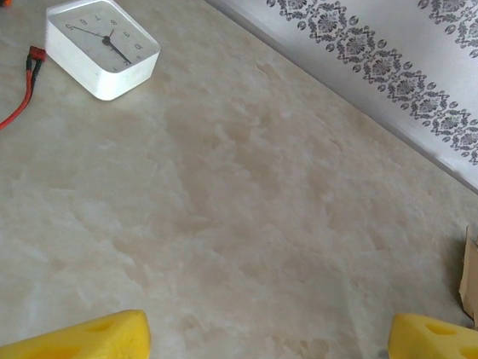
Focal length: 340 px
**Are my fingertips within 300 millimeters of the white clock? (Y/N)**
N

